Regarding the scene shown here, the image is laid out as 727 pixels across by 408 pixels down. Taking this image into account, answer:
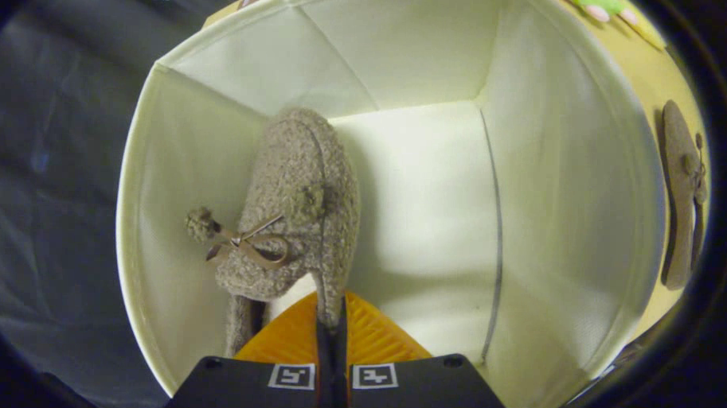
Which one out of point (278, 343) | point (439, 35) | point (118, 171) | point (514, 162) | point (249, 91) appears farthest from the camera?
point (118, 171)

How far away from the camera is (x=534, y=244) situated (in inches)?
4.49

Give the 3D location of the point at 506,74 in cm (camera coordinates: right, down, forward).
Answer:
(8.4, -8.2, 11.4)

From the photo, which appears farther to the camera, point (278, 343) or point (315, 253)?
point (315, 253)

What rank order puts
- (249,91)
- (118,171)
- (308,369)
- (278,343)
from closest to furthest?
(308,369)
(278,343)
(249,91)
(118,171)

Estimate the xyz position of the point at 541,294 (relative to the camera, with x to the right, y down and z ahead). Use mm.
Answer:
(88, 51, 98)

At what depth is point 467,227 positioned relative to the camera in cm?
18.8

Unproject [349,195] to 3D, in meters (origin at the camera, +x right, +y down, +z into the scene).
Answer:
(-0.007, -0.005, 0.136)

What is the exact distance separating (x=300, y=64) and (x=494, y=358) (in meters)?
0.275

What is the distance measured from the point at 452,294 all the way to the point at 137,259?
21.4 centimetres

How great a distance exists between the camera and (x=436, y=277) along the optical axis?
190 millimetres

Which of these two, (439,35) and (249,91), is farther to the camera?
(249,91)

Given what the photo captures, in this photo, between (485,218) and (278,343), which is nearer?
(278,343)

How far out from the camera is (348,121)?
22.8 centimetres

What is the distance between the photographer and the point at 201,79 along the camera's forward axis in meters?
0.139

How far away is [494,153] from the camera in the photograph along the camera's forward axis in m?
0.176

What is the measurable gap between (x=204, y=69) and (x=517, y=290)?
0.850ft

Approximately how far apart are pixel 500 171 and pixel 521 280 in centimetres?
8.8

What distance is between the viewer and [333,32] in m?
0.110

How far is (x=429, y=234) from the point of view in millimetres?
197

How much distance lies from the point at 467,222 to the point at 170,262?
206 mm

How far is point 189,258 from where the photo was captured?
0.446 feet

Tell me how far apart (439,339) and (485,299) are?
0.052 m
